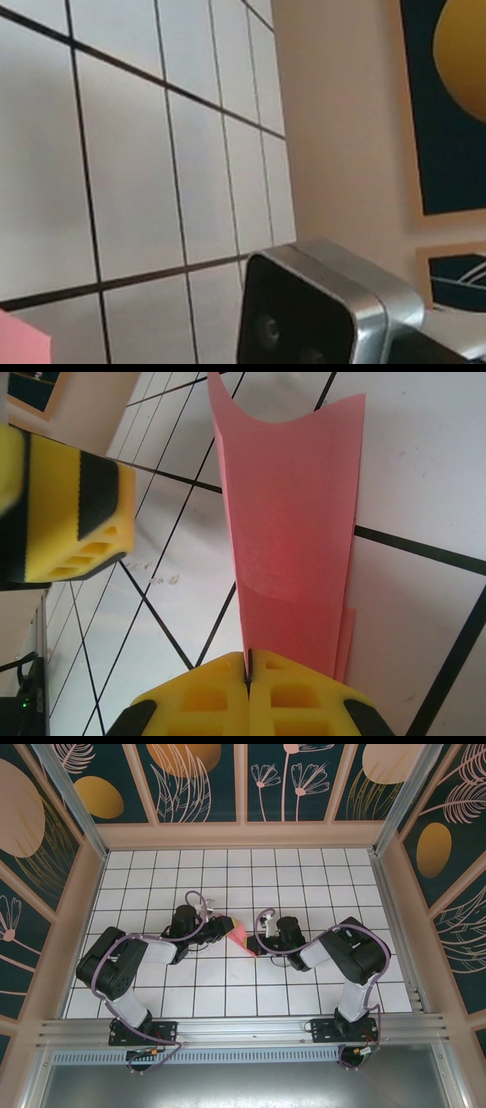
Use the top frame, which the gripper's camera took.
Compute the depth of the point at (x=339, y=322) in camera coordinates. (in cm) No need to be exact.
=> approx. 16 cm
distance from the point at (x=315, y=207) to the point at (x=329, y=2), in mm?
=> approx. 208 mm
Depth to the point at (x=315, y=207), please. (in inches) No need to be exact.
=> approx. 29 in
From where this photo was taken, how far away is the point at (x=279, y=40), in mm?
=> approx. 745 mm
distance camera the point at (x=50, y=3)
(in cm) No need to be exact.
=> approx. 27 cm
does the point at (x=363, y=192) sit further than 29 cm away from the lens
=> yes
